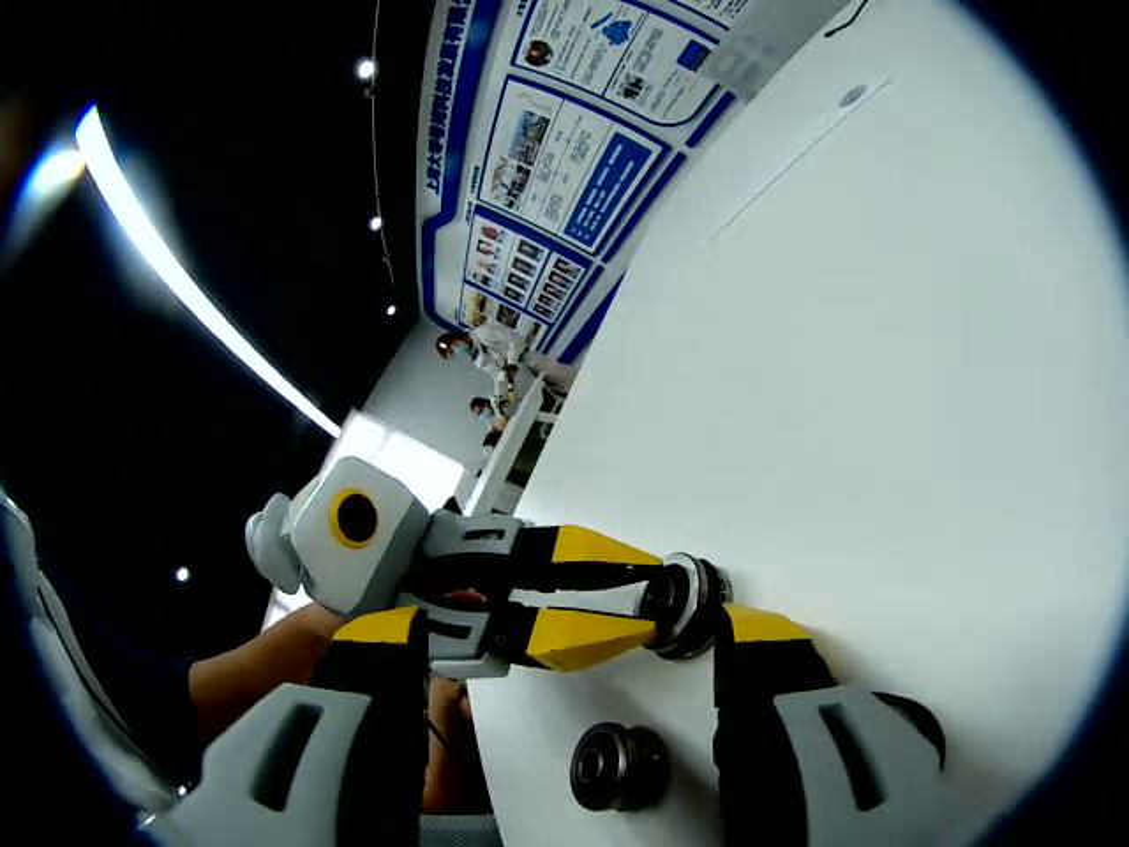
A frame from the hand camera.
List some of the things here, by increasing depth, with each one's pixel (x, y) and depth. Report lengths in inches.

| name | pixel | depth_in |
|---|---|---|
| blue and white poster | [565, 168] | 75.6 |
| blue and white poster | [530, 274] | 118.0 |

